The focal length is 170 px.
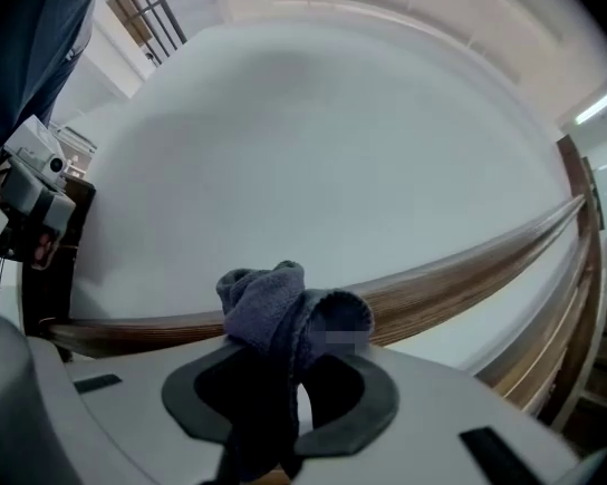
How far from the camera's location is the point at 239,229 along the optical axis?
231 millimetres

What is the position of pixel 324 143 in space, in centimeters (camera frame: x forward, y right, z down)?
(24.7, 3.4, -15.7)

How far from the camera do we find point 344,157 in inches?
9.82

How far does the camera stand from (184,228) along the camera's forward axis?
0.22 m

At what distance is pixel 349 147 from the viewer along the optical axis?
0.25 metres

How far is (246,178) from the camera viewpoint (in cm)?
23.4

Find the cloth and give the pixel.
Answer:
(287,310)

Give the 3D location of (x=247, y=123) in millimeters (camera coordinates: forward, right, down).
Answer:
(239, -89, -199)

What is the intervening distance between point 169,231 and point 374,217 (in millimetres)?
321

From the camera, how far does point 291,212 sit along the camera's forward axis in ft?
0.79

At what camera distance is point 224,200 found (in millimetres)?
230

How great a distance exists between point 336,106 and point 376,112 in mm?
78

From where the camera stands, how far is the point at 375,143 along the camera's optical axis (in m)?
0.26

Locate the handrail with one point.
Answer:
[456, 277]

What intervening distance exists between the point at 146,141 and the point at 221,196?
21.8 cm

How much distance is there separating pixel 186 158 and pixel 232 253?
0.18 m
